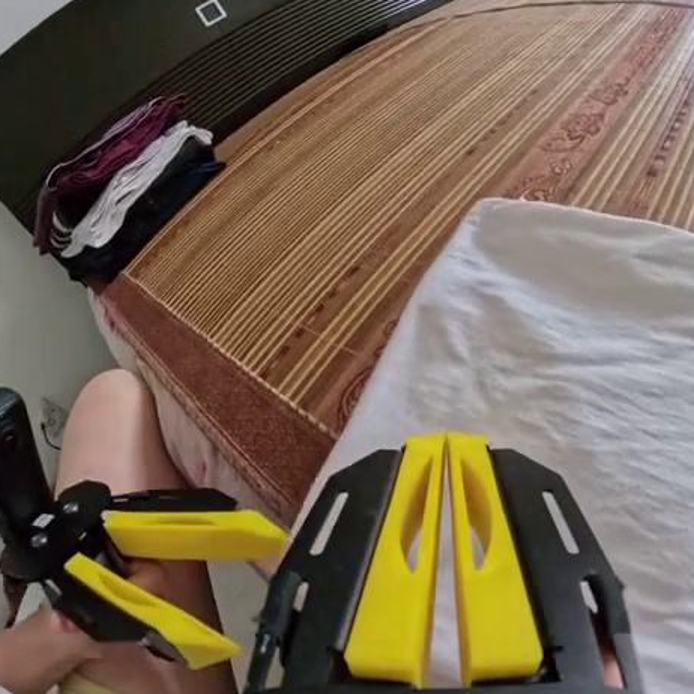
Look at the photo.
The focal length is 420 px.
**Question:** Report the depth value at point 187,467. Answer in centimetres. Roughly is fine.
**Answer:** About 48 cm from the camera.

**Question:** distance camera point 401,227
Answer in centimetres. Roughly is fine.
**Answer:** The depth is 46 cm.

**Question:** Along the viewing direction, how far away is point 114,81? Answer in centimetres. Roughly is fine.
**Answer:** Maybe 113 cm.

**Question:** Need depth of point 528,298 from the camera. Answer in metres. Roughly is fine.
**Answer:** The camera is 0.29 m from point 528,298.

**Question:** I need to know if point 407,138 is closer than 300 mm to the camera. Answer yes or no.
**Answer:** No.

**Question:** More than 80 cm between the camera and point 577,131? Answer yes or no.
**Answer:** No.

